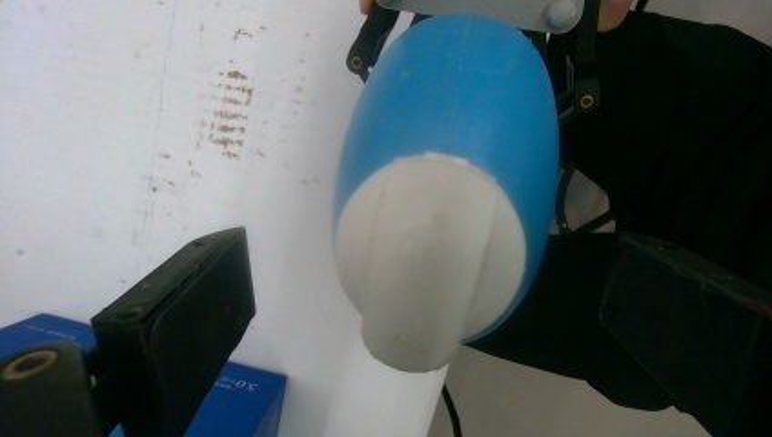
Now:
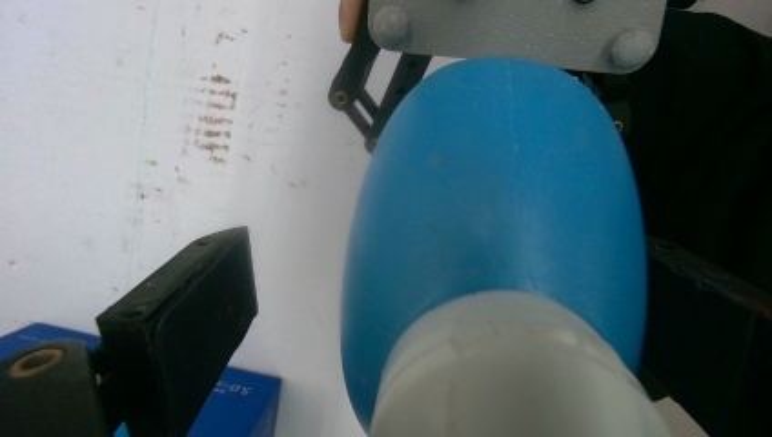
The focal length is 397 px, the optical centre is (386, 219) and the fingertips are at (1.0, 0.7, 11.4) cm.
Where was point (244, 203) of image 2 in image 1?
[257, 199]
